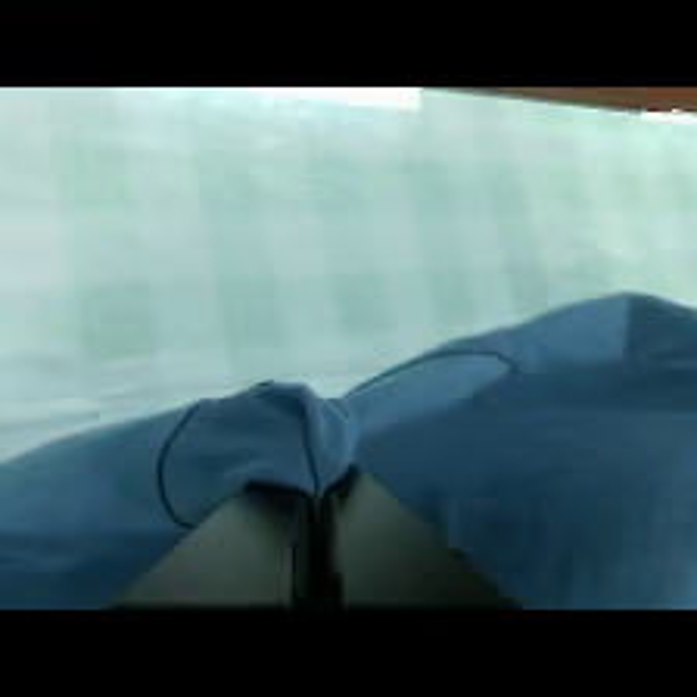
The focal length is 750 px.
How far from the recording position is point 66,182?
38.0 centimetres

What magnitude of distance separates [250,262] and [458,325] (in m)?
0.15

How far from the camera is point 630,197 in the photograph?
0.61 metres

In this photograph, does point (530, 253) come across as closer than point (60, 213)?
No

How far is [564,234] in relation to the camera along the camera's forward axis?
0.56 m

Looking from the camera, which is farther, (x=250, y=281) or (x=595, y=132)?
(x=595, y=132)

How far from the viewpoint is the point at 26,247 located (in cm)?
36.2

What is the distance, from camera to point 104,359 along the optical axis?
0.37m

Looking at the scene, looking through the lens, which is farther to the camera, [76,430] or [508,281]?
[508,281]

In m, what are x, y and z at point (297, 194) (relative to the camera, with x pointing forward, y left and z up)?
(0.448, 0.017, 0.100)

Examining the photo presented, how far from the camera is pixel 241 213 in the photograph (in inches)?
16.81

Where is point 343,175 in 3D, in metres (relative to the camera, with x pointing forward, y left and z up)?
(0.468, -0.012, 0.116)

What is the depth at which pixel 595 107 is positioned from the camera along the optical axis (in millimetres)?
625

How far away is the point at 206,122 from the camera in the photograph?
0.43 metres

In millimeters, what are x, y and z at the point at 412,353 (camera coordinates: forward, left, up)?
(467, -55, 5)

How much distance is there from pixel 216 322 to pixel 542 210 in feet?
0.92

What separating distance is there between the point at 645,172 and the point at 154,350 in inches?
18.21

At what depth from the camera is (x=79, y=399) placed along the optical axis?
35.9 centimetres

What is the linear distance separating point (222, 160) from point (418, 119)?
0.513ft

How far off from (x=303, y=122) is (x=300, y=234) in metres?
0.07

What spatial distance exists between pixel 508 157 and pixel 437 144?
0.07m
